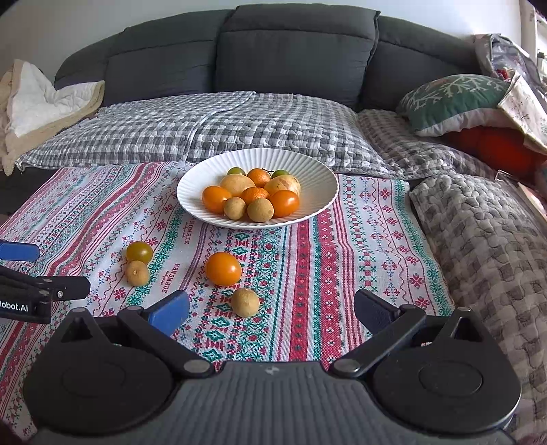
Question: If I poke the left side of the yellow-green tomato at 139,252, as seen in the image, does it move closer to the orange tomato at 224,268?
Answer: Yes

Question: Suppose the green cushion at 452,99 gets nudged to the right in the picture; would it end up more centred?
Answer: No

